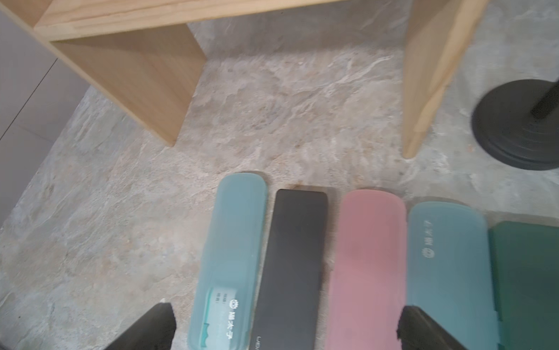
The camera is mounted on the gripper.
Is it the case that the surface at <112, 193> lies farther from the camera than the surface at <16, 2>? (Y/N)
Y
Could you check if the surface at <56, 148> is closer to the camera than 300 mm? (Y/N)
N
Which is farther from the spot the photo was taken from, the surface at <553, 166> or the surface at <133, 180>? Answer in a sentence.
As for the surface at <553, 166> and the surface at <133, 180>, the farther away is the surface at <133, 180>.
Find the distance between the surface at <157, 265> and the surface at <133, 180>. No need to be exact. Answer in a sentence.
A string stretched from the surface at <157, 265> to the surface at <133, 180> would measure 161 mm.
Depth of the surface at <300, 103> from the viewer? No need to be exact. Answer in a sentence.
The range from the camera to the surface at <300, 103> is 396 mm.
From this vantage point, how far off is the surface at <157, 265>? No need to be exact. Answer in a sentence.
The range from the camera to the surface at <157, 265> is 360 mm.
